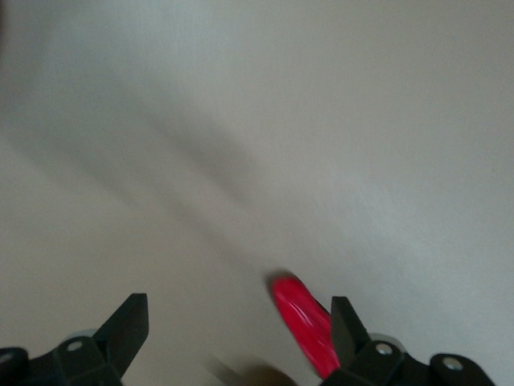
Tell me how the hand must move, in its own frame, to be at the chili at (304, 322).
right 4.8 centimetres, down 5.2 centimetres, forward 9.2 centimetres
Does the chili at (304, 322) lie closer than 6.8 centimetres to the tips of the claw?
no
